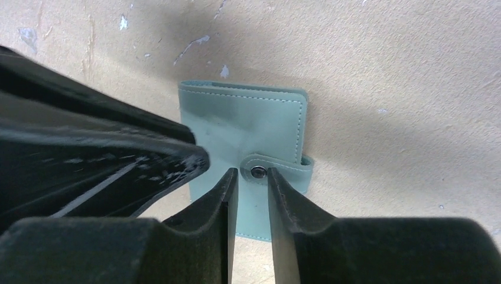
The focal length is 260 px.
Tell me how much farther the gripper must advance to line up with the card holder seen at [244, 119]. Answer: 2.0 cm.
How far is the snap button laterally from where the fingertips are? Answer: Right: 0.3 cm.
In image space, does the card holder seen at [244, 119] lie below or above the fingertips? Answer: Above.
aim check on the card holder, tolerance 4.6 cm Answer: Yep.
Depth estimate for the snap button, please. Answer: 15.4 cm.
